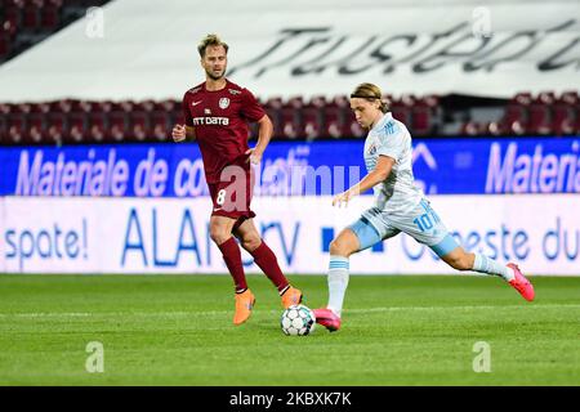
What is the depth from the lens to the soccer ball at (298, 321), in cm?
1054.7
